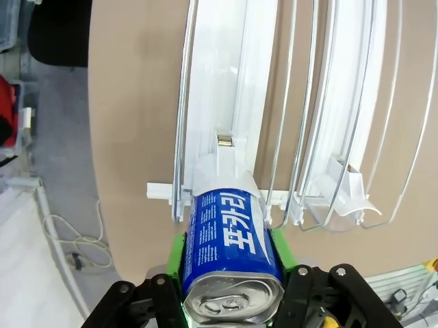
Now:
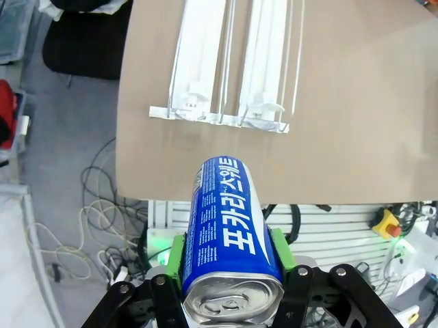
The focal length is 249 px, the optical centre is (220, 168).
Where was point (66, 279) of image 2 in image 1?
[87, 267]
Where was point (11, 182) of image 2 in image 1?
[22, 174]
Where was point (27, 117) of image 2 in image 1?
[29, 109]
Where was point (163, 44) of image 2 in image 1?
[158, 68]
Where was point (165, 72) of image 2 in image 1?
[167, 122]
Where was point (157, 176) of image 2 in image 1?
hidden
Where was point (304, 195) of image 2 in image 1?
[363, 270]
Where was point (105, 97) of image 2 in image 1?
hidden
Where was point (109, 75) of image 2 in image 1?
hidden
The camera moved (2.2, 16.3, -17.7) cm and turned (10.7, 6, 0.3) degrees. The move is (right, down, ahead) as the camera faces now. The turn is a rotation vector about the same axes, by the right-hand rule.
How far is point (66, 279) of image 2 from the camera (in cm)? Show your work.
In image 1: (87, 267)
Lens distortion: too large to triangulate
Depth ≈ 137.2 cm
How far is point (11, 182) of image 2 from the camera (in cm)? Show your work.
In image 1: (22, 174)
Lens distortion: too large to triangulate
Depth ≈ 119.3 cm
